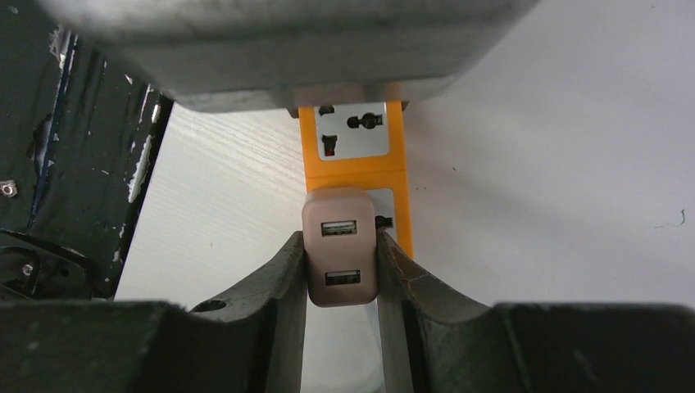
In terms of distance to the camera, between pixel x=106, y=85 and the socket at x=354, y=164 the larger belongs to pixel x=106, y=85.
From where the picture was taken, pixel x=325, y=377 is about 248 mm away.
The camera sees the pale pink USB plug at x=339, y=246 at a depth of 126 mm.
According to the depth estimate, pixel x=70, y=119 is 221 mm from the camera.
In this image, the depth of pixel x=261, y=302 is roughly 77 mm.
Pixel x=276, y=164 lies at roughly 219 mm from the camera.
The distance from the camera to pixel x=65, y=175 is 230 mm.
